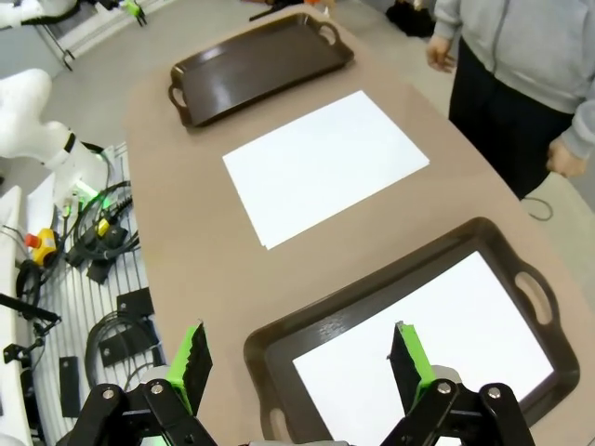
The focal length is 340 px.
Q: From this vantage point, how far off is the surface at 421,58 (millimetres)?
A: 1910
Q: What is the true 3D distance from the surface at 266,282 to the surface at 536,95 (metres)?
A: 0.625
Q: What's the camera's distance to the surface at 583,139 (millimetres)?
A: 455
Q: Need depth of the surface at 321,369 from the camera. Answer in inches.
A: 16.0
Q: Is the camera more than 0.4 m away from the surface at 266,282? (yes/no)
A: yes
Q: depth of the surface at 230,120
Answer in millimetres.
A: 649
